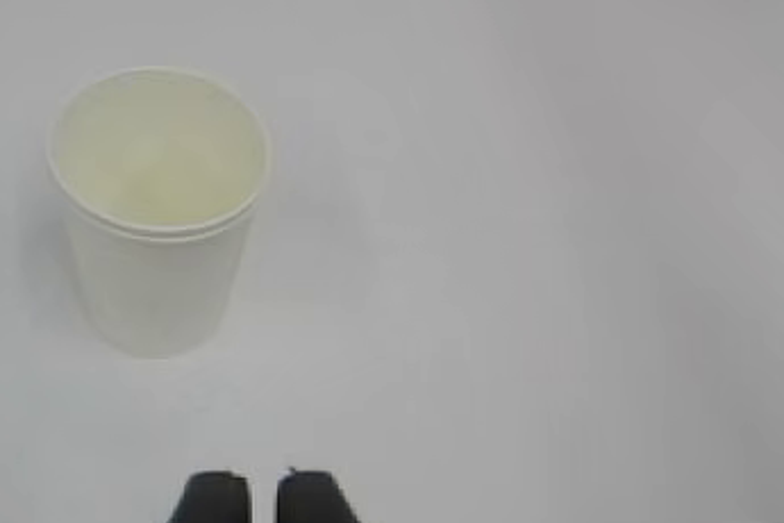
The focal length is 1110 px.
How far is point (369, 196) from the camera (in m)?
0.469
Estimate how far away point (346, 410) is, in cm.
40.6
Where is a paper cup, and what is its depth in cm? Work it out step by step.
Pixel: (157, 153)
Edges: (104, 335), (183, 74)
Apparent span = √((183 - 104)² + (335 - 74)²) = 273 px
Actual span ≈ 10.0 cm
Distance from the camera = focal length · actual span / apparent span = 1110 · 10.0 / 273 = 40.7 cm
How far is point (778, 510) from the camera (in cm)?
39.3
